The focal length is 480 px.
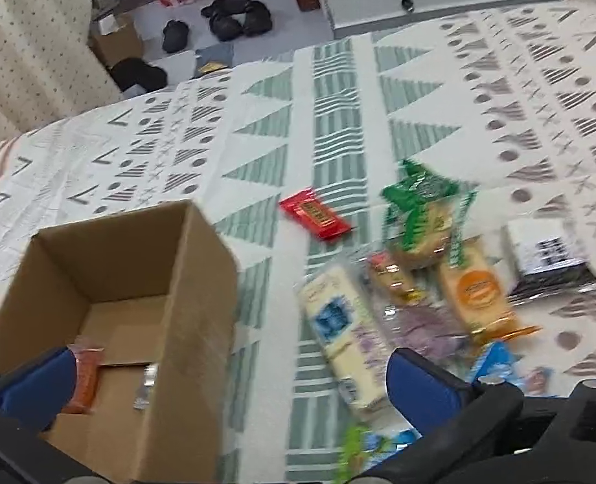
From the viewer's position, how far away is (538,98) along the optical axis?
43.5 centimetres

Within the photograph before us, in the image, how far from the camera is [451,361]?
0.278 metres

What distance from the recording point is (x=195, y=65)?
1.746m

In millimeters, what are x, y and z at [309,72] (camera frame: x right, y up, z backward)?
(19, 213, -587)

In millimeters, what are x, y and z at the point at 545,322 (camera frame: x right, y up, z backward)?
(166, -53, -288)

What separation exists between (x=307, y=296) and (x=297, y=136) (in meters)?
0.226

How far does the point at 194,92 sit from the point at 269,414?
492 mm

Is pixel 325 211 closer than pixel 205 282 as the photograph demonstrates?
No

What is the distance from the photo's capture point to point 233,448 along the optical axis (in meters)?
0.290

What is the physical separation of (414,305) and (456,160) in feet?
0.562

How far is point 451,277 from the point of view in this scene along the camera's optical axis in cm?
31.5

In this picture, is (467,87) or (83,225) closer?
(83,225)

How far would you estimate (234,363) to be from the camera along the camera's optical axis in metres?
0.333

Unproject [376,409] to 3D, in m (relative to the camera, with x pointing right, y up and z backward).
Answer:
(0.049, -0.098, -0.273)

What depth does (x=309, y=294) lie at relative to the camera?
0.343m

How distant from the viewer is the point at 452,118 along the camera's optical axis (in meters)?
0.453

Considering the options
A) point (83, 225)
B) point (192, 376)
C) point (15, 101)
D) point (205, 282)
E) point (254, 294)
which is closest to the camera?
point (192, 376)

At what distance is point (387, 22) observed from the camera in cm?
146.3

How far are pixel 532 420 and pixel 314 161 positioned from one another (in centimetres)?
41.1

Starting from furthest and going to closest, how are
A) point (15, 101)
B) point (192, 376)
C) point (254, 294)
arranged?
point (15, 101), point (254, 294), point (192, 376)

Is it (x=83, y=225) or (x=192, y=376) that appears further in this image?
(x=83, y=225)

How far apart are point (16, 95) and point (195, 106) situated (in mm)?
494

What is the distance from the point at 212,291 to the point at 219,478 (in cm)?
12.1
